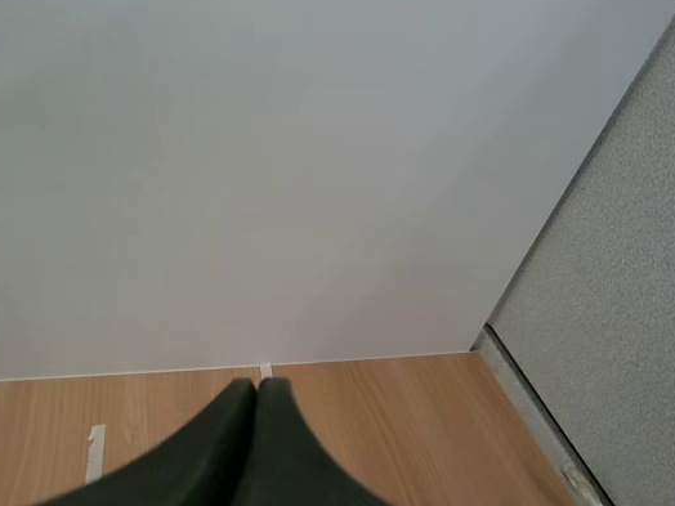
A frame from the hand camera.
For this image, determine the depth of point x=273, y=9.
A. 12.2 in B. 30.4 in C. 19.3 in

A.

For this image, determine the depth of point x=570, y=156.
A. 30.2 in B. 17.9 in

B.

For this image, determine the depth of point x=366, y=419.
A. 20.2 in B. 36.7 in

A.

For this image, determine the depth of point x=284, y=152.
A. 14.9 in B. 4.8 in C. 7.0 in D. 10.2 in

A.

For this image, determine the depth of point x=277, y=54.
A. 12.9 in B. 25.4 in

A.

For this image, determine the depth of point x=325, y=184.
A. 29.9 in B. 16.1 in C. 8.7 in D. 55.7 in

B.

